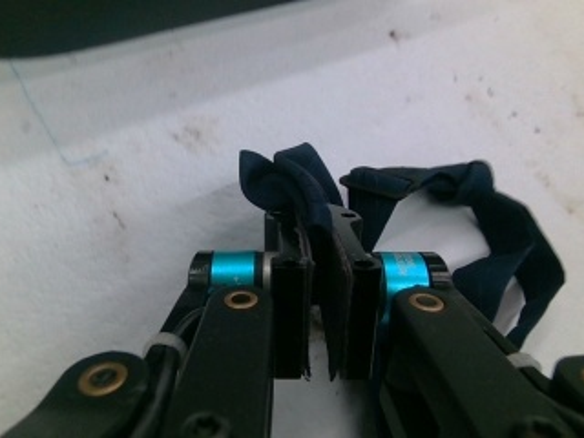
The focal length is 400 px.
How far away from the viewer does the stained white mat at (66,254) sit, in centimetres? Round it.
12cm.
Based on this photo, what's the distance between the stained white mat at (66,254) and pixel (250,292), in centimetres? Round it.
7cm.
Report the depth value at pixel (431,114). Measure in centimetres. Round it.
19cm.
